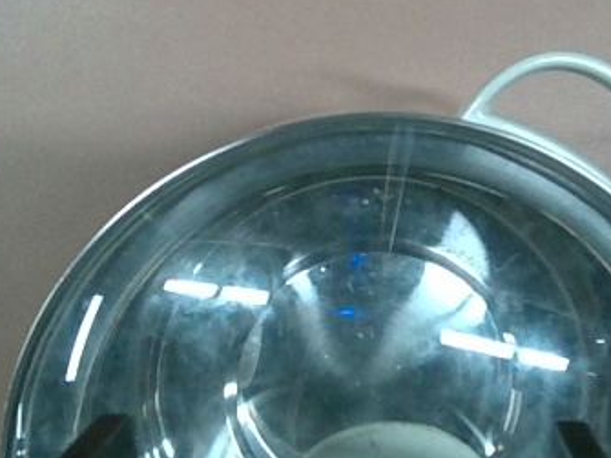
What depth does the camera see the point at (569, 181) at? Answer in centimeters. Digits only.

21.9

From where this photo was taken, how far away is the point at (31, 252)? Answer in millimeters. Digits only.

365

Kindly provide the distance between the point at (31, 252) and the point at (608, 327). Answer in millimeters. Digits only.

271

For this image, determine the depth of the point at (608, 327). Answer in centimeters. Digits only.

25.0

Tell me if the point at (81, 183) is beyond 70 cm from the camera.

Nope.

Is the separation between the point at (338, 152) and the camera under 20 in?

Yep.

